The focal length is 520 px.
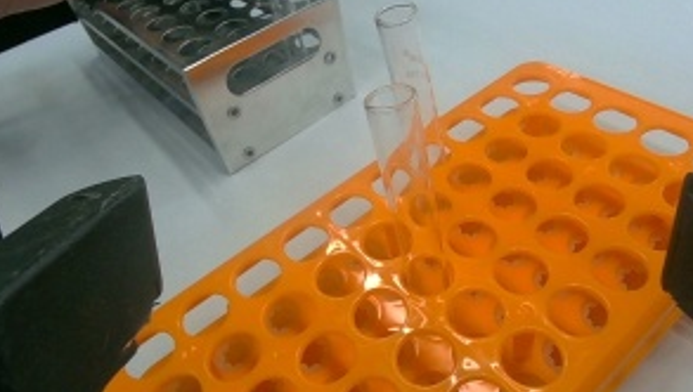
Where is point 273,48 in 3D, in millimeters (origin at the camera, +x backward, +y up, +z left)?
(-305, 87, 43)

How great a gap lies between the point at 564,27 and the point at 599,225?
9.35 inches

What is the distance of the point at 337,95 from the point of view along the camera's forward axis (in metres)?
0.338

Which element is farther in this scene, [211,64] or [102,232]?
[211,64]

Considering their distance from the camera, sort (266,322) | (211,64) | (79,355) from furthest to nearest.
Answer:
(211,64)
(266,322)
(79,355)

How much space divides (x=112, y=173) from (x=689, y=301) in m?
0.333

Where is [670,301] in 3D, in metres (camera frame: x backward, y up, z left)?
(-0.157, -0.033, -0.103)

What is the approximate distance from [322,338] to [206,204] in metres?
0.154

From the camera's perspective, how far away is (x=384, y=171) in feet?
0.505

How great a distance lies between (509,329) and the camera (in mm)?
159

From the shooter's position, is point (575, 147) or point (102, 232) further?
point (575, 147)

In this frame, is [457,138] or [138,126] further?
[138,126]

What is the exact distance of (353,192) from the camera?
0.707 ft

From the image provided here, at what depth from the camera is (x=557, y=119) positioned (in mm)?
223

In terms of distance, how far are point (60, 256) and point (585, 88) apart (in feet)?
0.753

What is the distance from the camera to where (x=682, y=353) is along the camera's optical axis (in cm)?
18.9

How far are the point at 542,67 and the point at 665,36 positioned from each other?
5.87 inches

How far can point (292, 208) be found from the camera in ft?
0.935

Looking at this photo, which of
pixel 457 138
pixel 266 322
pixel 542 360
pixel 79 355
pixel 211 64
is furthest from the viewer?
pixel 211 64

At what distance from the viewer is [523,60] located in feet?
1.127

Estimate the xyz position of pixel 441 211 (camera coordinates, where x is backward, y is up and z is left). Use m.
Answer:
(-0.203, -0.006, -0.038)

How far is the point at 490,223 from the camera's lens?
0.189m

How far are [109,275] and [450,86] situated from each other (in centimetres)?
29.3
